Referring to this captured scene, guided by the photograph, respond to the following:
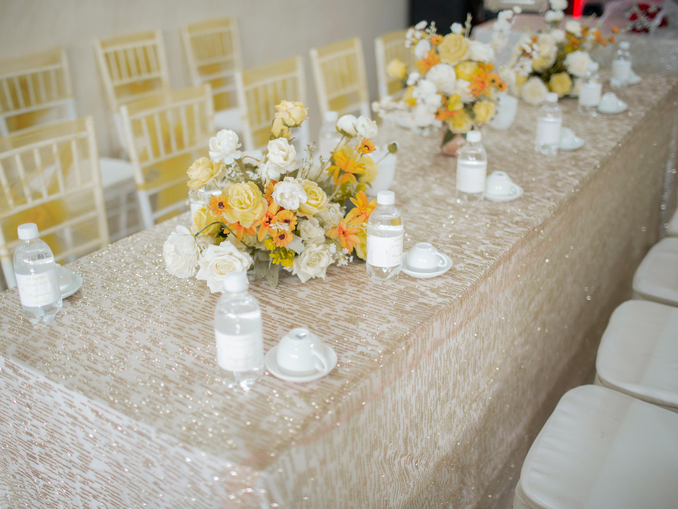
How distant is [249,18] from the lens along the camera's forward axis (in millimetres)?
3786

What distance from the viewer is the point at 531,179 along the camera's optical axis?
1683mm

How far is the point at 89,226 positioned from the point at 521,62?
1484 mm

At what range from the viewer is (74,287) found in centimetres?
119

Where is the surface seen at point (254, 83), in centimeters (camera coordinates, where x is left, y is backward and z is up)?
(33, -238, 67)

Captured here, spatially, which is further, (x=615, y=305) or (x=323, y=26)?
(x=323, y=26)

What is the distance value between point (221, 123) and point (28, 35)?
0.94m

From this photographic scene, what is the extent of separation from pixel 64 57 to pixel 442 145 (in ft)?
6.39

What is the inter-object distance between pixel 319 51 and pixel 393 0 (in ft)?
8.52

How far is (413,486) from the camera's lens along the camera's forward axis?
3.68 feet

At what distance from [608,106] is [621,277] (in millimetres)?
647

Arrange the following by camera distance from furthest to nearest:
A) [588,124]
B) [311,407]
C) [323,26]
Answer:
[323,26] > [588,124] > [311,407]

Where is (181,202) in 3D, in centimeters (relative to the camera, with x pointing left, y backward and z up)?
(61, -236, 20)

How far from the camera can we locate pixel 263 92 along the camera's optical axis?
2.45 meters

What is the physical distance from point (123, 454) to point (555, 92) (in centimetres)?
216

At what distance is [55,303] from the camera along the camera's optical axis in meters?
1.09

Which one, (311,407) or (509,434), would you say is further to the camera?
(509,434)

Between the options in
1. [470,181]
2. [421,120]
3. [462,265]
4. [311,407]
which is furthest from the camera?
[421,120]

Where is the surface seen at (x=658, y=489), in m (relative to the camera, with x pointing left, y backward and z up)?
(-0.54, -1.04, -0.40)

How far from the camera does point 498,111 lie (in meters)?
2.02

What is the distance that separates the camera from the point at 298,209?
108 cm

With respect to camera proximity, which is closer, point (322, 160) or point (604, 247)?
point (322, 160)

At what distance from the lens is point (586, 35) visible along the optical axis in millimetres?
2452
